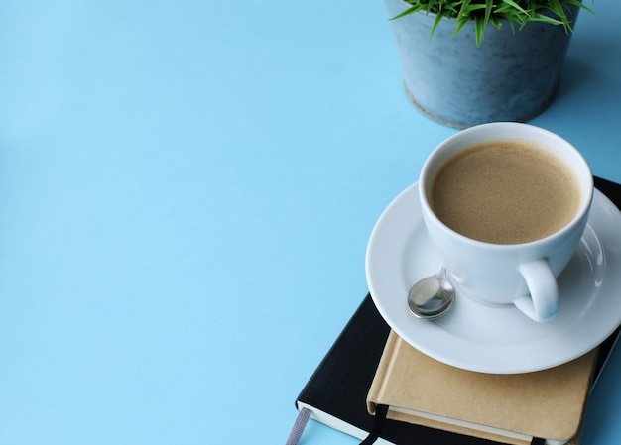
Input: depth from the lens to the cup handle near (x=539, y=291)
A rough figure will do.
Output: approximately 62cm
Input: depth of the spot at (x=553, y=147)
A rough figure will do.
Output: approximately 67cm
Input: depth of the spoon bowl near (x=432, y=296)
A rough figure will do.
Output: approximately 68cm
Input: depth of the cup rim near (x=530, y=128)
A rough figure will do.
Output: approximately 67cm
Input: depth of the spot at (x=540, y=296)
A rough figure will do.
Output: approximately 62cm
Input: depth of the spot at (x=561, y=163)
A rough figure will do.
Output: approximately 67cm
